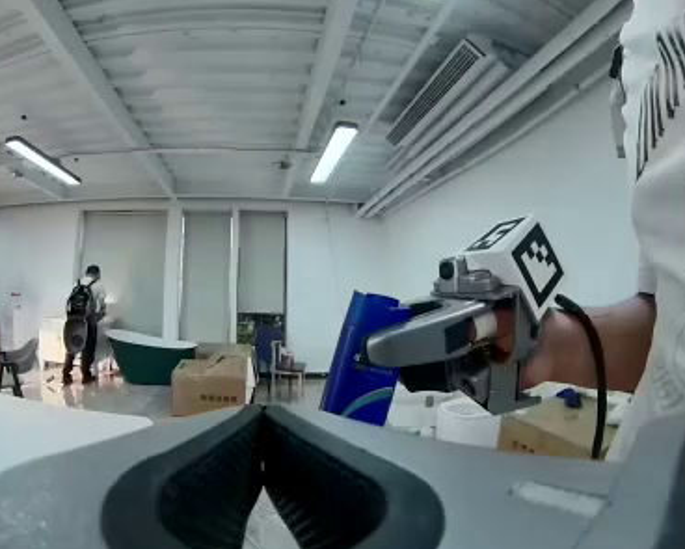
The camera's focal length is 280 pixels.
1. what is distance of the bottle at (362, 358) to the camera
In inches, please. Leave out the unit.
8.9
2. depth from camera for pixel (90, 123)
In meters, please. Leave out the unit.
1.873
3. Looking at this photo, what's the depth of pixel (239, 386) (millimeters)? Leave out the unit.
2544
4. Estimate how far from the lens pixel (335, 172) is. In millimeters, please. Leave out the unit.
3819
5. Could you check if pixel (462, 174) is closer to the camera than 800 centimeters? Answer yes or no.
Yes.
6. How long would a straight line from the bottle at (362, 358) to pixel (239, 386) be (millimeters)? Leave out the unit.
2736
